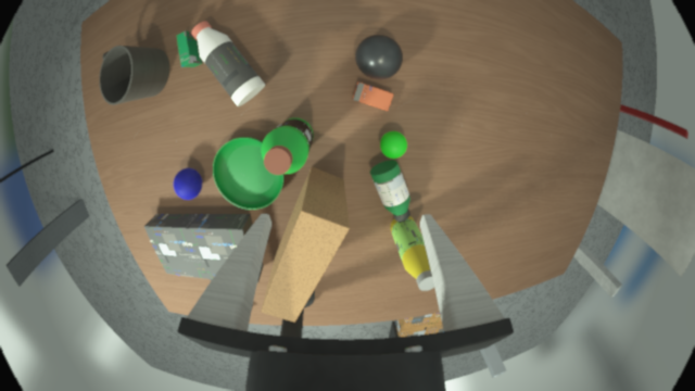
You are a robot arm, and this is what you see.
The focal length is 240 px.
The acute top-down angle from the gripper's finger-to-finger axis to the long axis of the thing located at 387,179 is 65 degrees.
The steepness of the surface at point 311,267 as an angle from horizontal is 0 degrees.
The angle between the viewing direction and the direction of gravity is 27 degrees.
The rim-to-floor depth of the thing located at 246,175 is 0.9 inches.
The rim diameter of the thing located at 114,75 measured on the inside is 3.4 inches.
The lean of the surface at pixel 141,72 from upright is 1 degree.
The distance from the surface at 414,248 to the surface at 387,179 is 4.5 inches.
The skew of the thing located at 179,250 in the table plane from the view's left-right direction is 0 degrees.
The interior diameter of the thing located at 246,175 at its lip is 4.9 inches.
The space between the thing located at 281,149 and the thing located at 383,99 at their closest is 3.0 inches.
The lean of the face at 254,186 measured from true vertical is 90 degrees.
